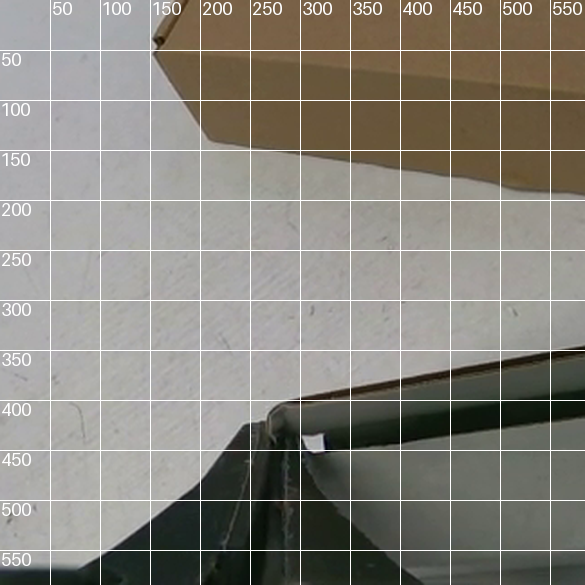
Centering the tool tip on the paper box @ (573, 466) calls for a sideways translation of 55 mm right.
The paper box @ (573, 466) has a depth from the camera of 129 mm.
